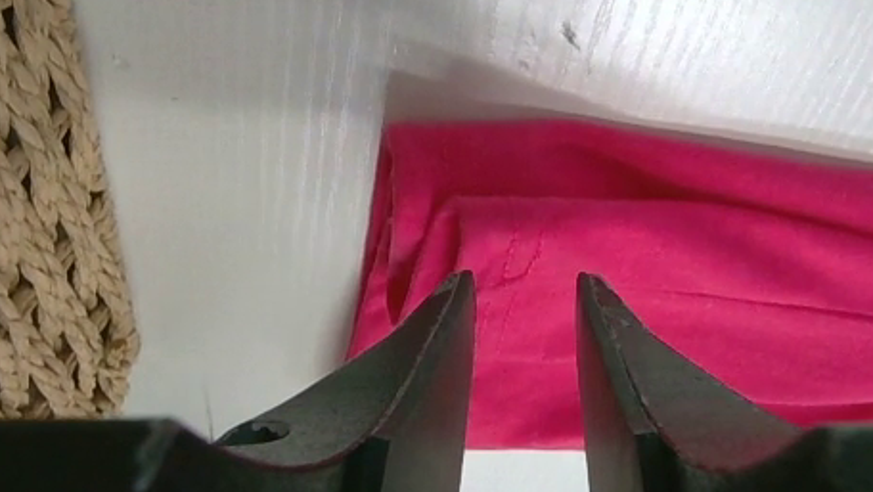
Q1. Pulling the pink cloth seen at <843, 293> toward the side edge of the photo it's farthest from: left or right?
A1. Left.

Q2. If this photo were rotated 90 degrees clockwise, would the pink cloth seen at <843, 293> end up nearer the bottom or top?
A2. Bottom.

